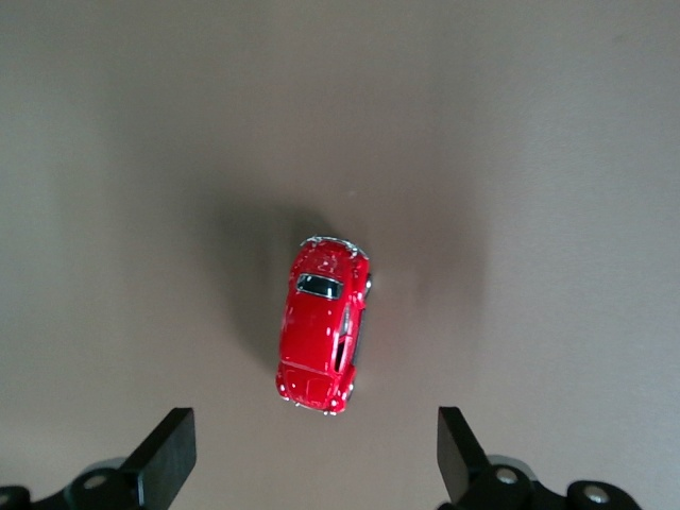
Query: the toy, width
Result: Roughly 43 millimeters.
Query: How long is the toy please?
Result: Roughly 97 millimeters.
Query: Estimate depth: the toy.
Result: Roughly 213 millimeters.
